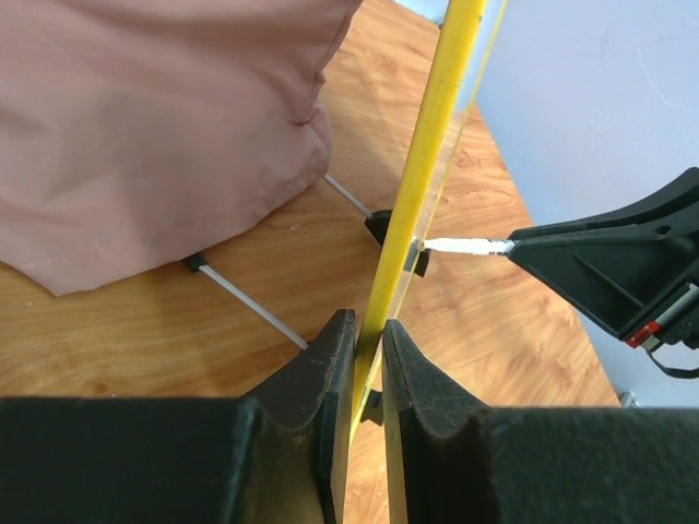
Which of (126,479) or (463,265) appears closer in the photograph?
(126,479)

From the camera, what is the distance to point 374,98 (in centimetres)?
53.2

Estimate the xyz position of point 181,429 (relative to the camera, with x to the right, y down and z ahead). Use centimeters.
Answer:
(-1.2, 1.2, 3.3)

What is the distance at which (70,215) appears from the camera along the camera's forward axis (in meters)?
0.22

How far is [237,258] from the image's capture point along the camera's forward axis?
31.0 cm

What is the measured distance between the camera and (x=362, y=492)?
302mm

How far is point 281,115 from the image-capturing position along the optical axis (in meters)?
0.34

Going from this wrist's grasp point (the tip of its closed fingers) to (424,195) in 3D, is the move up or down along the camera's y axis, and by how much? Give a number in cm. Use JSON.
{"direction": "up", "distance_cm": 3.4}

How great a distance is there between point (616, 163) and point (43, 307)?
772 millimetres

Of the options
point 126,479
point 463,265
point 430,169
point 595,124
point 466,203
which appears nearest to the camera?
point 126,479

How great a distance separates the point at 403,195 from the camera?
0.340ft

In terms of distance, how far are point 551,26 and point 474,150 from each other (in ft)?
0.90

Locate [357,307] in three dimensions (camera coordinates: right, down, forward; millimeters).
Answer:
(7, 35, 369)

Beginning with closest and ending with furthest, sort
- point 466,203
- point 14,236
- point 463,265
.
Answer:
point 14,236 < point 463,265 < point 466,203

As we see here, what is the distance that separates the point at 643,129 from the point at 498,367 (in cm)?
47.5

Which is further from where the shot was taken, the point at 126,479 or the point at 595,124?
the point at 595,124

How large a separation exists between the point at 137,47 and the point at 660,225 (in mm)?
296

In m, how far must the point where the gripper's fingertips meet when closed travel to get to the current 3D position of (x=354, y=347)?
0.02

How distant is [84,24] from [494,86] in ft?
2.41

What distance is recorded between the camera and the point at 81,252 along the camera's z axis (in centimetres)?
22.6

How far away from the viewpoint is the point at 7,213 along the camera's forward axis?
0.687ft

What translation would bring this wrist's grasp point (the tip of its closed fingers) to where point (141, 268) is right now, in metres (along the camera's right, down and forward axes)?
(-0.112, -0.017, 0.097)

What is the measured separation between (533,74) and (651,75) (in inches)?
7.01

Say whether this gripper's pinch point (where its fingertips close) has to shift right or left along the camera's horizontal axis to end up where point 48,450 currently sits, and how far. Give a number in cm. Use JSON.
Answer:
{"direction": "left", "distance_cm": 2.7}

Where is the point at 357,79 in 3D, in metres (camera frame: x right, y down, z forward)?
(0.010, -0.202, 0.523)

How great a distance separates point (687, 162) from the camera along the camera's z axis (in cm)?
66.4

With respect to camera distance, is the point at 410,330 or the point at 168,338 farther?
the point at 410,330
